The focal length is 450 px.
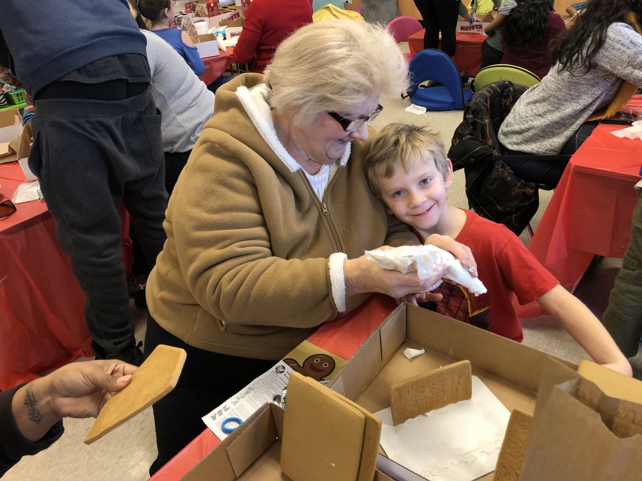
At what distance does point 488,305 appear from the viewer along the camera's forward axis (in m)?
1.28

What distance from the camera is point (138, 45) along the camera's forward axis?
1.81 metres

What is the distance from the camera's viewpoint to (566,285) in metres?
2.27

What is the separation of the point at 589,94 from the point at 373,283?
203 centimetres

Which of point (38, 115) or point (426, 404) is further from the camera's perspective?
point (38, 115)

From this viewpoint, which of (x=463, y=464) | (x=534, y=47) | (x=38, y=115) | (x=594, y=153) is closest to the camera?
(x=463, y=464)

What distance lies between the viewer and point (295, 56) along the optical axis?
3.56 feet

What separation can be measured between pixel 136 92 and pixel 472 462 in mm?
1783

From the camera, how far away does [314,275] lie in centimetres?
104

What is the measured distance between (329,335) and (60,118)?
1291 millimetres

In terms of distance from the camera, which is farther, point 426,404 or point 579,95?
point 579,95

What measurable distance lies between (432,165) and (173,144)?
1780mm

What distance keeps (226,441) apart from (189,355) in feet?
1.87

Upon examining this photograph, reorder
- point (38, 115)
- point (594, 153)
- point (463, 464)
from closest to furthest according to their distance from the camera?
point (463, 464) → point (38, 115) → point (594, 153)

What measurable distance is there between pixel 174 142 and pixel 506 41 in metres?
3.16

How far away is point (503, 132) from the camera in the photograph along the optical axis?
260 centimetres

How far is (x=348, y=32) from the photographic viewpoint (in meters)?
1.06

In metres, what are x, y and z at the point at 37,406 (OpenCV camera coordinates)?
(-0.62, 0.36, 0.99)

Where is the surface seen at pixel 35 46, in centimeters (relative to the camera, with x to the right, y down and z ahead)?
(-98, -67, 156)

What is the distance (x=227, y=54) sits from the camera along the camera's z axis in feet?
13.8

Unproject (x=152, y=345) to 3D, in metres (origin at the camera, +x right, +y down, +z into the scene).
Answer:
(-0.51, 0.32, 1.37)

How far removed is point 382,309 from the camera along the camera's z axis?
1.20 m

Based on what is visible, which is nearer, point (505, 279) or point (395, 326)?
point (395, 326)
